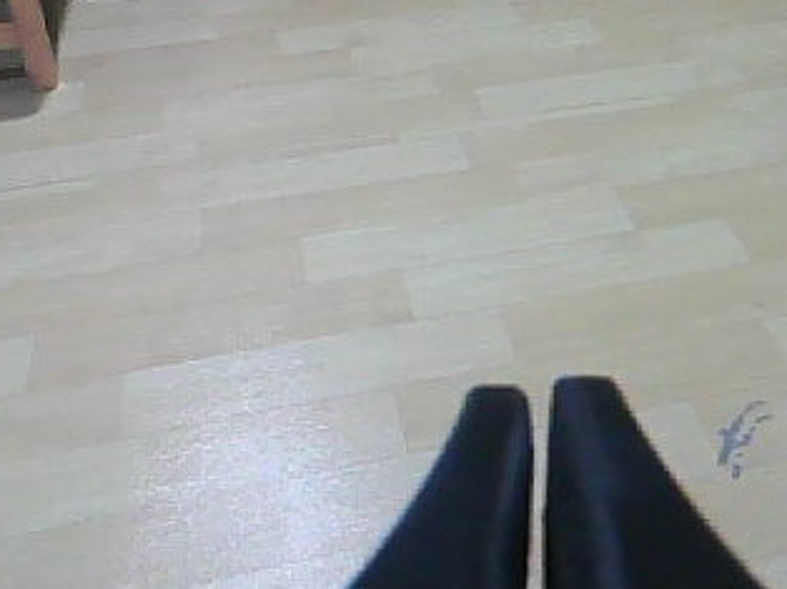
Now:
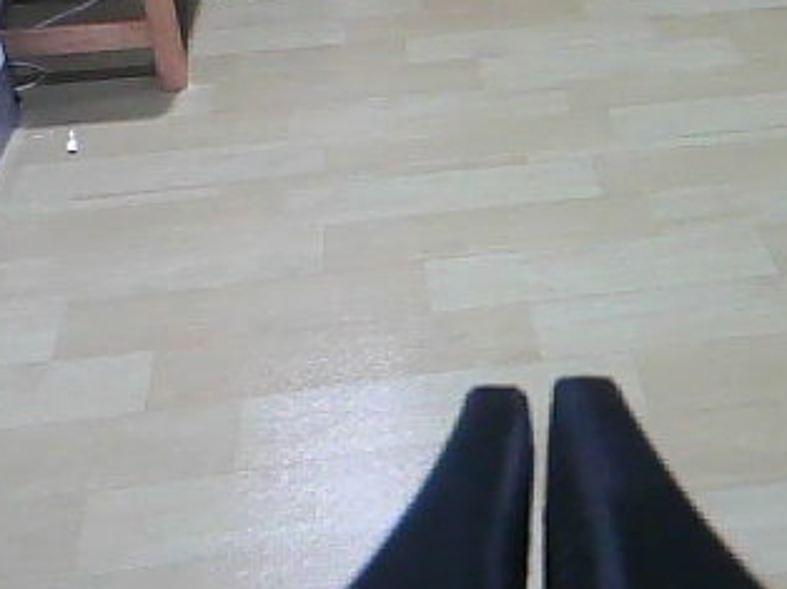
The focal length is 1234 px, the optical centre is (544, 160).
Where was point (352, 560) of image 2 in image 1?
[236, 510]
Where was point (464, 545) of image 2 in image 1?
on the gripper
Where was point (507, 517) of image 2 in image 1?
on the gripper
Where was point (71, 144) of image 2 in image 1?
out of view
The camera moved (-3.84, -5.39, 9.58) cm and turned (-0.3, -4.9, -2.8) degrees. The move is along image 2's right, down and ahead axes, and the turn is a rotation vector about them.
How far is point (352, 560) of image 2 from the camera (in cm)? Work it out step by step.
In image 1: (236, 510)
Lens distortion: small
Corrected for the turn = (236, 510) rotated by (0.3, 4.9, 2.8) degrees = (330, 484)
Shift in y = 484 − 560 = -76 px
Pixels from centre = 484 − 160 = 324 px
Depth = (focal length × move down − pixels from centre × move ahead) ÷ shift = (1234 × (-5.39) − 324 × 9.58) ÷ (-76) = (-6651.26 − 3103.92) ÷ (-76) = -9755.18 ÷ (-76) = 128.4 cm
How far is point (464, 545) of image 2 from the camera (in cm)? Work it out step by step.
In image 1: it moves with the camera, so can't triangulate
Estimated depth ≈ 8.6 cm
